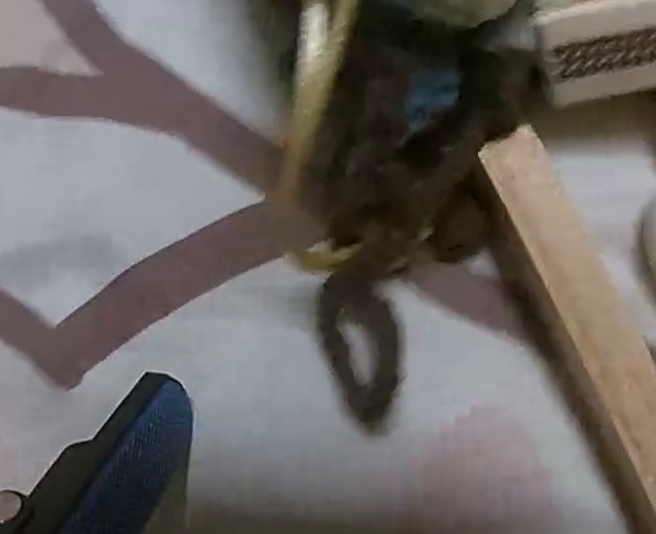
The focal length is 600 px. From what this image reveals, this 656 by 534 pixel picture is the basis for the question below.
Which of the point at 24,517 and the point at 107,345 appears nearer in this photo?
the point at 24,517

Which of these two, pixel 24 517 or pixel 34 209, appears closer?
pixel 24 517

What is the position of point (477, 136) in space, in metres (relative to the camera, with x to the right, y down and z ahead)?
(0.026, -0.023, 0.101)

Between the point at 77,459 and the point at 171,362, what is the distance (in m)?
0.03

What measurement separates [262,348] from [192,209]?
0.03 m

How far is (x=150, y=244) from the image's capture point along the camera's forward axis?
0.392 feet

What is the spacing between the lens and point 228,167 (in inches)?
4.74

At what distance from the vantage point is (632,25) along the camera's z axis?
90 mm

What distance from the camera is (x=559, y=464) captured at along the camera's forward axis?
10.6 cm

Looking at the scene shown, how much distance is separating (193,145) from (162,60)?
2.3cm

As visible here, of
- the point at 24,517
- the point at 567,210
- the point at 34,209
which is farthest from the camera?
the point at 34,209

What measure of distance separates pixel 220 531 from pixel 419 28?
0.10 meters

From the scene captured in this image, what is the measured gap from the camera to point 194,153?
0.399 ft

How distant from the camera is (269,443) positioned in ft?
0.37

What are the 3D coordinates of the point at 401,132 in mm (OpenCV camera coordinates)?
(11, -20, 89)

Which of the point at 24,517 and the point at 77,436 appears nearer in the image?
the point at 24,517

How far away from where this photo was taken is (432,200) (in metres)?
0.10

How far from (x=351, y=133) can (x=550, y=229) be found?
0.131 ft

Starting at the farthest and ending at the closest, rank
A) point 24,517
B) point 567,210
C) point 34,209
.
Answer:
1. point 34,209
2. point 567,210
3. point 24,517

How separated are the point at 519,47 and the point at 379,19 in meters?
0.03

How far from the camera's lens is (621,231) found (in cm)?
11.1

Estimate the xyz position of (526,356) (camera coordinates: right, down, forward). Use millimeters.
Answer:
(38, 18, 111)

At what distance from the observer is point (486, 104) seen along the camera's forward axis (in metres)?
0.10
